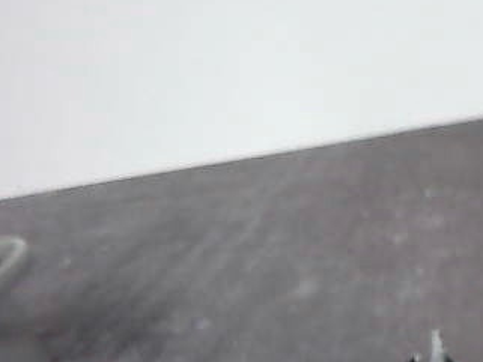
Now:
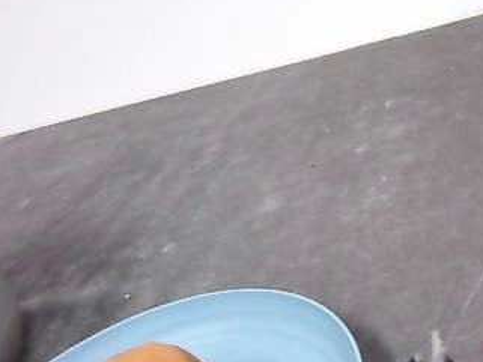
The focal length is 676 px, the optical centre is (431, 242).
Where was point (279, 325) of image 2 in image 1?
out of view
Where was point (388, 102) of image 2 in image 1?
[428, 192]
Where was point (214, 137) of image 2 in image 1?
[256, 212]
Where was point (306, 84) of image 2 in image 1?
[349, 166]
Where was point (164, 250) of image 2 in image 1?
[199, 326]
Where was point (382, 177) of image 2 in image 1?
[419, 271]
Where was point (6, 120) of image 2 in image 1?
[58, 176]
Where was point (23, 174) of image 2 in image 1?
[68, 232]
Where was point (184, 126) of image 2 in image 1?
[228, 198]
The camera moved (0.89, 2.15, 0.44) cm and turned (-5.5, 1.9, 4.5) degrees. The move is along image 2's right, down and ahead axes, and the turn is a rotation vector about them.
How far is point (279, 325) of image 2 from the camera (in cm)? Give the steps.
Same point in image 1: out of view, so can't triangulate
Depth ≈ 34.6 cm
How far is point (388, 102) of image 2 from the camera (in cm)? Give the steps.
Same point in image 1: (428, 192)
Lens distortion: small
With the camera's turn undone = (428, 192) rotated by (5.5, -1.9, -4.5) degrees = (399, 127)
Parallax in y = 127 − 102 = 25 px
Pixels from centre = 127 − 242 = -115 px
Depth = (focal length × move down − pixels from centre × move ahead) ÷ parallax = (676 × 2.15 − (-115) × 0.44) ÷ 25 = (1453.4 − (-50.6)) ÷ 25 = 1504 ÷ 25 = 60.2 cm
